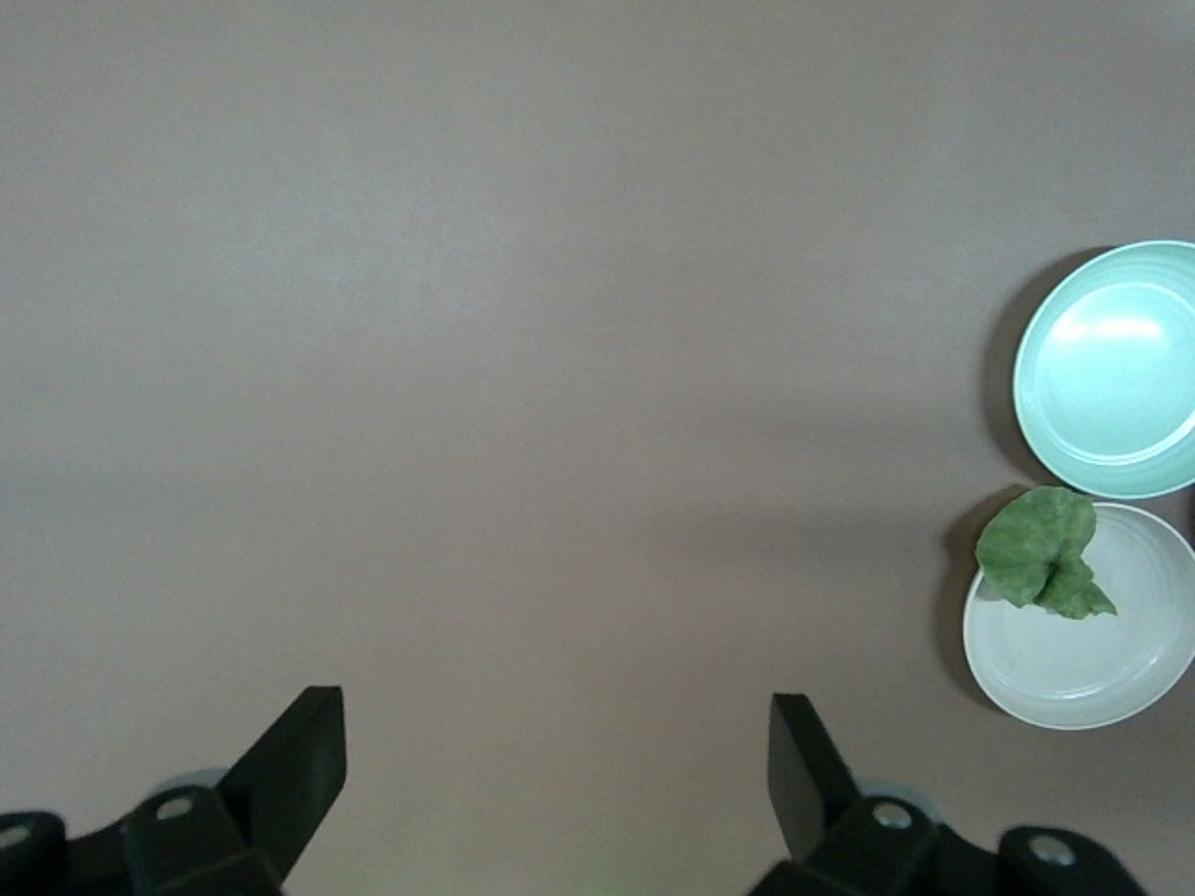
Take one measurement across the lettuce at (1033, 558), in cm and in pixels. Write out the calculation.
True size: about 7.9 cm
Edges: (981, 569), (1087, 547)
Apparent size = sqrt((1087 - 981)^2 + (569 - 547)^2) = 108 px
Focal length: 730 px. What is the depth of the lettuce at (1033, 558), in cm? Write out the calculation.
Depth = focal length * true size / apparent size = 730 * 7.9 / 108 = 53.4 cm
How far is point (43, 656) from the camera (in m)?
0.63
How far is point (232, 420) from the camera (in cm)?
59.2
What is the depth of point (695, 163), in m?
0.55
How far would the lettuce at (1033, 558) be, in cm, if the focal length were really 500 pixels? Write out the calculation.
Depth = focal length * true size / apparent size = 500 * 7.9 / 108 = 36.6 cm
